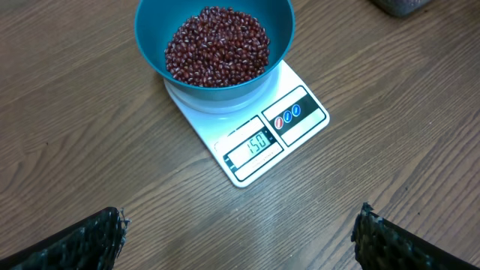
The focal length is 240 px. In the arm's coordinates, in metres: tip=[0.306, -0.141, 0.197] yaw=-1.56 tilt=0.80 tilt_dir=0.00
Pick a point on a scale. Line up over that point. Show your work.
Scale: pixel (252, 127)
Where the gripper would land: (238, 222)
Offset right in the picture ≈ 0.016 m
Offset up in the picture ≈ 0.111 m
Picture right, in the arm's axes = (cos(yaw), sin(yaw)) = (cos(-1.56), sin(-1.56)) = (0.011, -1.000)
Picture up, in the arm's axes = (-sin(yaw), cos(yaw)) = (1.000, 0.011)
Move = offset right × picture right + offset up × picture up = 0.016 × (0.011, -1.000) + 0.111 × (1.000, 0.011) = (0.111, -0.015) m
New position = tip + move = (0.306, -0.141) + (0.111, -0.015) = (0.417, -0.156) m
Distance to move = √(0.111² + (-0.015)²) = 0.112 m
Lined up before moving (within 0.02 m)? 0.112 ≥ 0.02, so no
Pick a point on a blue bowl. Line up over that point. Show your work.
Blue bowl: pixel (162, 15)
Where the gripper would land: (238, 222)
Offset right in the picture ≈ -0.093 m
Offset up in the picture ≈ 0.230 m
Picture right, in the arm's axes = (cos(yaw), sin(yaw)) = (cos(-1.56), sin(-1.56)) = (0.011, -1.000)
Picture up, in the arm's axes = (-sin(yaw), cos(yaw)) = (1.000, 0.011)
Move = offset right × picture right + offset up × picture up = -0.093 × (0.011, -1.000) + 0.230 × (1.000, 0.011) = (0.229, 0.096) m
New position = tip + move = (0.306, -0.141) + (0.229, 0.096) = (0.535, -0.045) m
Distance to move = √(0.229² + 0.096²) = 0.248 m
Lined up before moving (within 0.02 m)? 0.248 ≥ 0.02, so no
